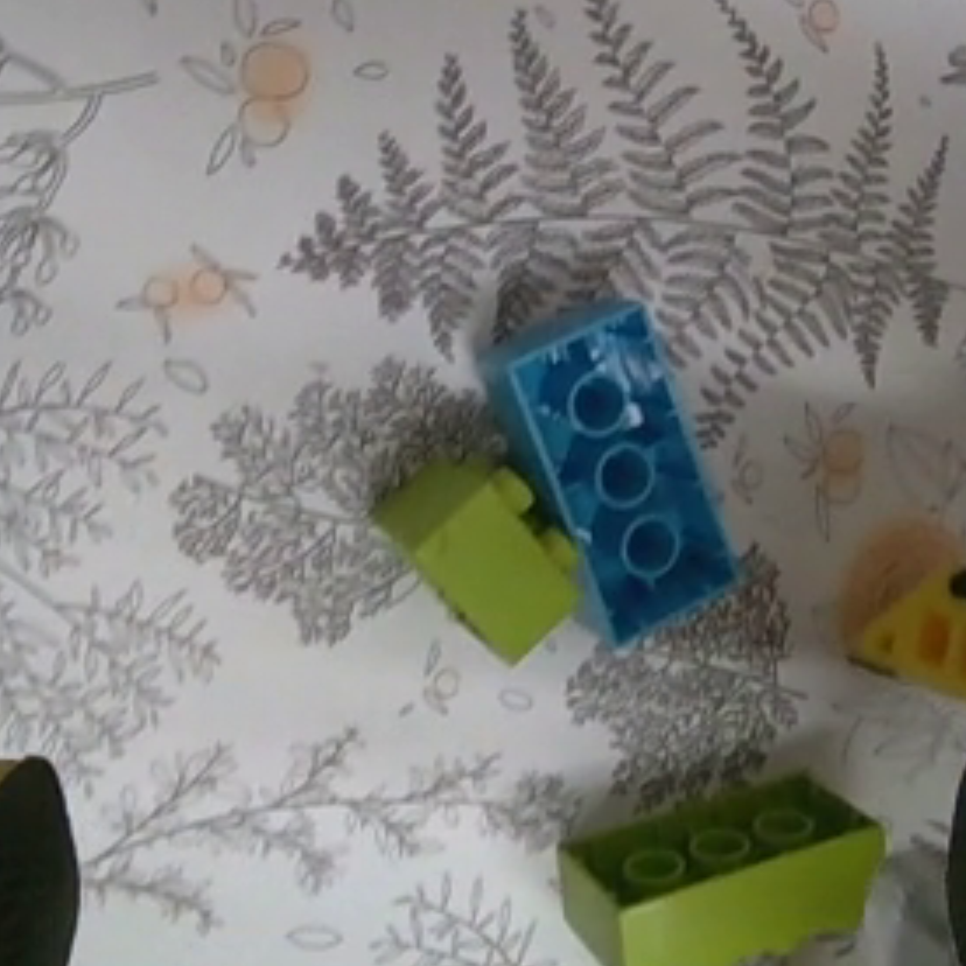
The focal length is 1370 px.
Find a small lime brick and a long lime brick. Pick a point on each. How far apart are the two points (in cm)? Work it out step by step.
Small lime brick: pixel (481, 554), depth ≈ 25.4 cm
Long lime brick: pixel (719, 883), depth ≈ 27.7 cm
Gap across the image ≈ 8.6 cm
Depth gap = 27.7 - 25.4 = 2.3 cm
Distance = √(gap across the image² + depth gap²) = √(8.6² + 2.3²) = 8.9 cm
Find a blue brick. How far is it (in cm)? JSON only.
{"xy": [614, 470], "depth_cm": 28.0}
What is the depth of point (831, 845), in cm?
28.6
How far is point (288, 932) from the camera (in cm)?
27.9
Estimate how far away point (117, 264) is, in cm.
25.7
